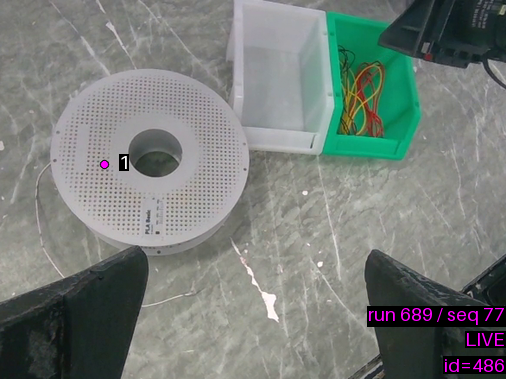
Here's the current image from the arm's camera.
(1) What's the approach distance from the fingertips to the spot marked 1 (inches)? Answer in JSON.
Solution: {"estimate_in": 7.5}
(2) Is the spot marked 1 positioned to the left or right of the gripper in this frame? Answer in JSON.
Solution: {"estimate": "left"}
